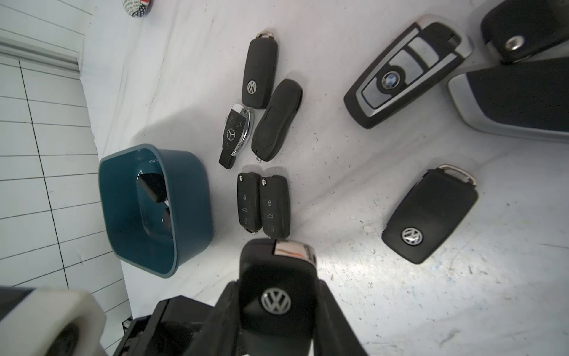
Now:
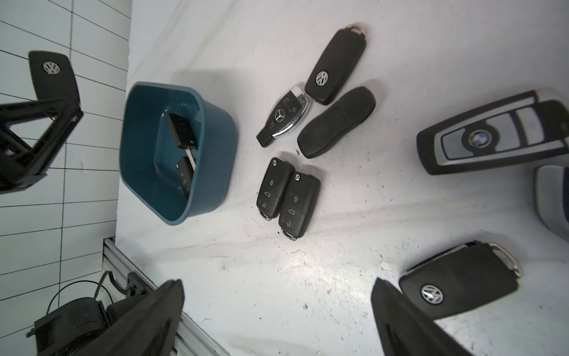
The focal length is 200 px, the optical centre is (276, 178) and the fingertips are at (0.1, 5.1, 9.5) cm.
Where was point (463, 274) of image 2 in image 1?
[429, 204]
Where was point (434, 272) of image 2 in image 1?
[405, 214]
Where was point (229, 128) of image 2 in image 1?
[194, 164]
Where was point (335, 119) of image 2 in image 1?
[274, 117]
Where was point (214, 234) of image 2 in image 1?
[216, 270]
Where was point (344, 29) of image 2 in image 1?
[255, 38]
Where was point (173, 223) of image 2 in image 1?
[168, 275]
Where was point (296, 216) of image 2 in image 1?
[275, 218]
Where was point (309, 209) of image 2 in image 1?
[285, 206]
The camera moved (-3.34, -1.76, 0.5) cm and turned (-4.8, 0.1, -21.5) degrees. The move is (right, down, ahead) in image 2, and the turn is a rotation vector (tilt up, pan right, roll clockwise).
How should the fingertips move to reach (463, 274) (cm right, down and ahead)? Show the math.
In image 1: (429, 204)
Lens distortion: small
With the camera's turn undone = (429, 204) rotated by (4.8, -0.1, 21.5) degrees = (409, 240)
Disparity in x = 409 - 463 = -54 px
Pixels from centre = 409 - 276 = 133 px
Depth = (focal length * move right - pixels from centre * move ahead) / disparity = (200 * (-3.34) - 133 * 0.5) / (-54) = (-668 - 66.5) / (-54) = -734.5 / (-54) = 13.6 cm
Right of the camera ≈ 12.8 cm
Down from the camera ≈ 6.1 cm
Offset = (right, down, depth) - fingertips = (12.8, 6.1, 13.6) - (0.1, 5.1, 9.5) = (12.7, 1.0, 4.1) cm
Would closing now pinch that exact spot? no
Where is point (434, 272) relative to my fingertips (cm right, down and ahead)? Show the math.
In image 1: (405, 214)
Lens distortion: small
With the camera's turn undone = (405, 214) rotated by (4.8, -0.1, 21.5) degrees = (383, 241)
Disparity in x = 383 - 434 = -51 px
Pixels from centre = 383 - 276 = 107 px
Depth = (focal length * move right - pixels from centre * move ahead) / disparity = (200 * (-3.34) - 107 * 0.5) / (-51) = (-668 - 53.5) / (-51) = -721.5 / (-51) = 14.1 cm
Right of the camera ≈ 11.2 cm
Down from the camera ≈ 6.3 cm
Offset = (right, down, depth) - fingertips = (11.2, 6.3, 14.1) - (0.1, 5.1, 9.5) = (11.1, 1.2, 4.6) cm
Would closing now pinch that exact spot? no
